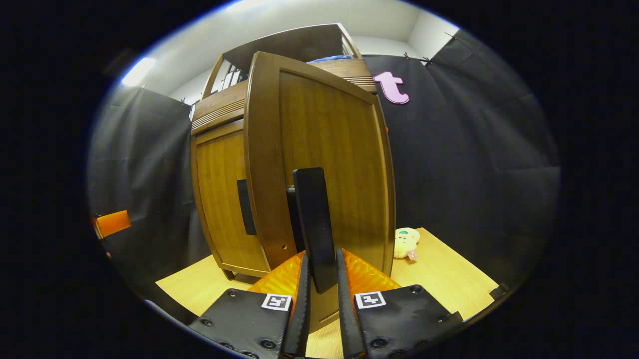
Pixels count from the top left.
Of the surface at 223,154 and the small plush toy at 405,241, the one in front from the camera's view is the surface at 223,154.
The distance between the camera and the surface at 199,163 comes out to 38.2 centimeters.
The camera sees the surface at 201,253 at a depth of 86.1 centimeters.
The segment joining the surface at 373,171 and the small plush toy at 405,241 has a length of 55.1 centimeters.
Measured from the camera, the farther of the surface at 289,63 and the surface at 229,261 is the surface at 229,261.
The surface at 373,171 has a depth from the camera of 27.5 centimeters.
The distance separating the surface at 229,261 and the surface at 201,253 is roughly 80.8 centimeters.
